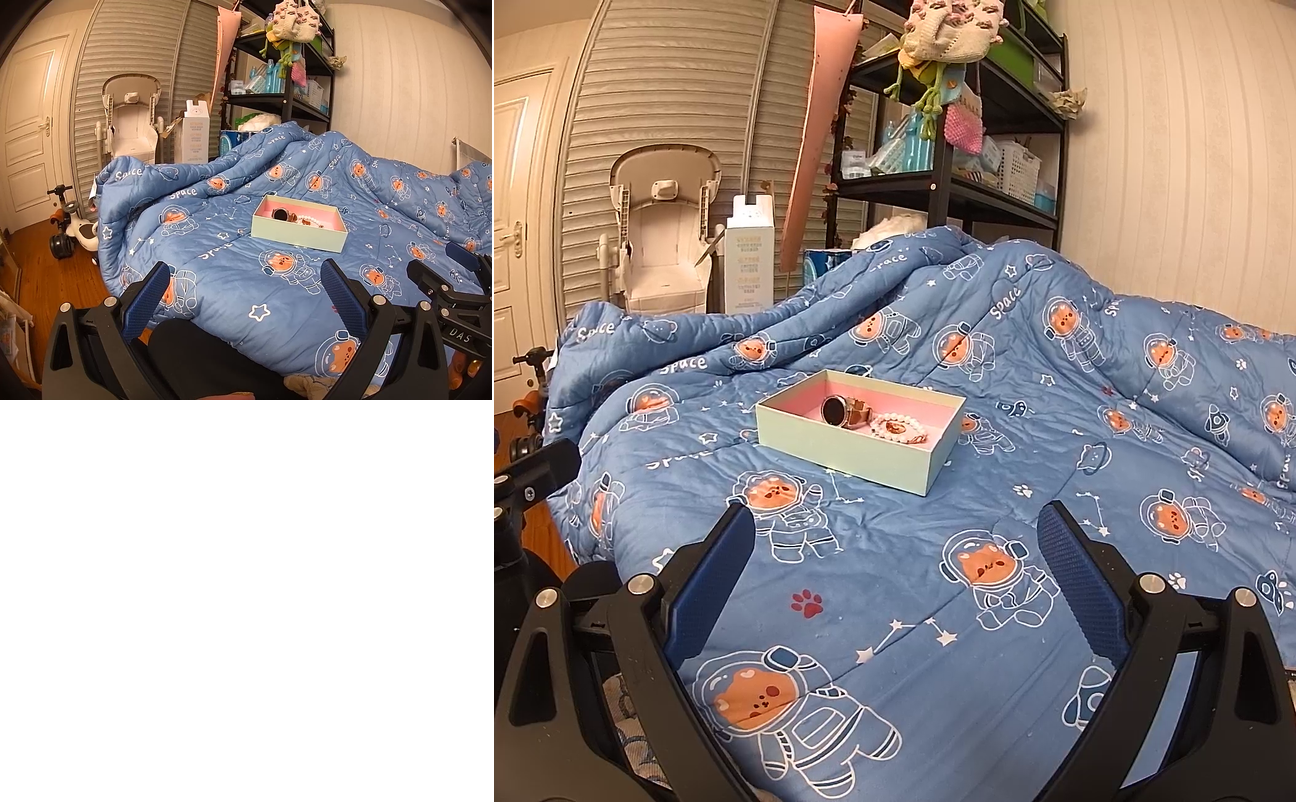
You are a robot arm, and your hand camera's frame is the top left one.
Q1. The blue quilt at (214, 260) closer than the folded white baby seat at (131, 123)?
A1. Yes.

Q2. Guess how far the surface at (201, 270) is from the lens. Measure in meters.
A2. It's roughly 0.270 meters from the lens.

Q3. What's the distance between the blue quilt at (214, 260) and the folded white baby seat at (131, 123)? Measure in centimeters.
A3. roughly 138.4 centimeters

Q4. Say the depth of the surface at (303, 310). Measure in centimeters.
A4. Around 21.3 centimeters.

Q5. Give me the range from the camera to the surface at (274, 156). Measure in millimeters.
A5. Approximately 647 millimeters.

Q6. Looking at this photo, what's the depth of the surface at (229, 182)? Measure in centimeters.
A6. It's roughly 56.9 centimeters from the lens.

